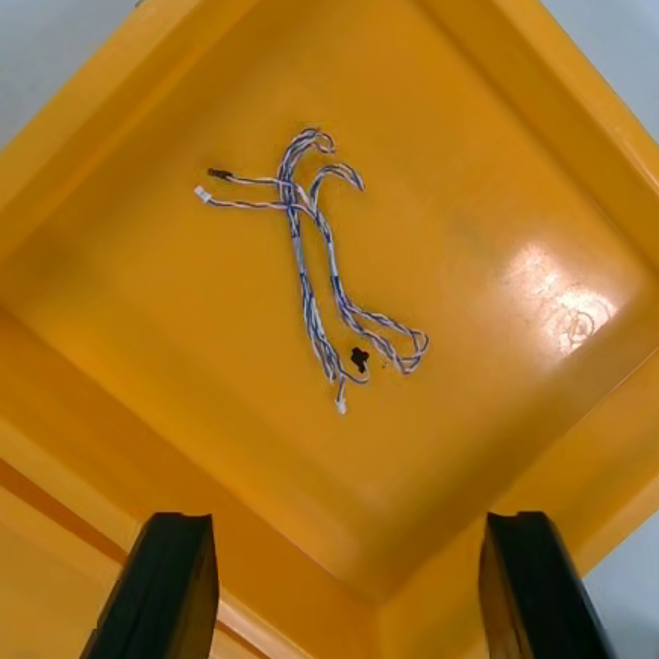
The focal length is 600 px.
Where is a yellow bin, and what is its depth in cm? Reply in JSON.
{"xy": [574, 317], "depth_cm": 35.0}
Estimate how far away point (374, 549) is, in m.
0.364
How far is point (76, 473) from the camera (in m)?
0.270
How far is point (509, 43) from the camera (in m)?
0.264
